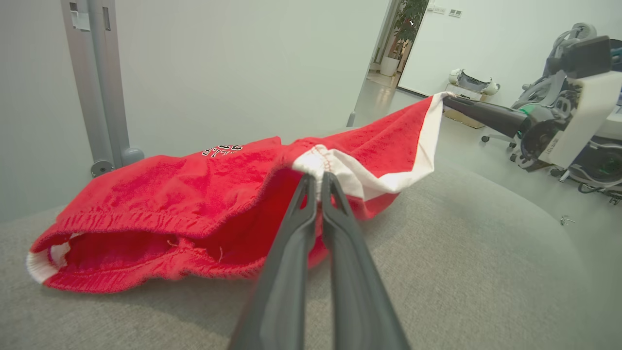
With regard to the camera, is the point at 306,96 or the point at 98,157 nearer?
the point at 98,157

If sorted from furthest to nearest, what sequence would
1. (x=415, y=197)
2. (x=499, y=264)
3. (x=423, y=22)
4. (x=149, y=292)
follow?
(x=423, y=22), (x=415, y=197), (x=499, y=264), (x=149, y=292)

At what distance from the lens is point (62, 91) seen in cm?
36.2

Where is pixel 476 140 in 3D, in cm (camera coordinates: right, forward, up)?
(175.4, 248.4, 28.0)

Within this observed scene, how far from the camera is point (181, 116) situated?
554 mm

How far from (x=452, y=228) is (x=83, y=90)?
601 mm

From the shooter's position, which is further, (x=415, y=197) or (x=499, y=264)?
(x=415, y=197)

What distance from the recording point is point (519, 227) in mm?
343

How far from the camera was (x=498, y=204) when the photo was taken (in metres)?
0.39

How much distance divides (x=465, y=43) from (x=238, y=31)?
3941 millimetres

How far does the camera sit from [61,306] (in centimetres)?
12.7

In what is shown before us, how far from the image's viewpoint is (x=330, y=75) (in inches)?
35.70

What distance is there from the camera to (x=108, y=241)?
158 millimetres

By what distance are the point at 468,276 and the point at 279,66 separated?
0.67m

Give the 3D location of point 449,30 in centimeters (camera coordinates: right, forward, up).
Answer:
(204.1, 343.1, 201.0)

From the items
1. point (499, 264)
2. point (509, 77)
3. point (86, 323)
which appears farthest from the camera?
point (509, 77)

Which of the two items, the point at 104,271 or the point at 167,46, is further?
the point at 167,46

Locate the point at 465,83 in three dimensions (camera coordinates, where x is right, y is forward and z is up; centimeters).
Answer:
(222.3, 336.9, 119.9)

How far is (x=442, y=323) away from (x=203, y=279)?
6.95 inches

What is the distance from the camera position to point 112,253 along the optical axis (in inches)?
6.10

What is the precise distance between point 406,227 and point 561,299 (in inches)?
7.09

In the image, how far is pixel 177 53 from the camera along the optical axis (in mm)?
482

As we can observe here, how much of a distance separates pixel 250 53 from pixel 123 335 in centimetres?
62.5
